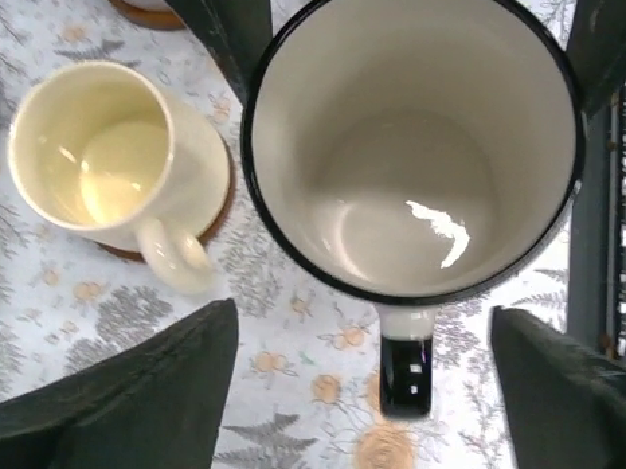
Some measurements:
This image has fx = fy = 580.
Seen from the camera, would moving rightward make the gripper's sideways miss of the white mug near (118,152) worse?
yes

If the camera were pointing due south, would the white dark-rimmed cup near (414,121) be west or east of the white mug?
west

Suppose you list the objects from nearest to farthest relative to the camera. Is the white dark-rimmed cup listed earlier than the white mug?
yes

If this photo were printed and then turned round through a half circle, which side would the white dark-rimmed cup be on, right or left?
left

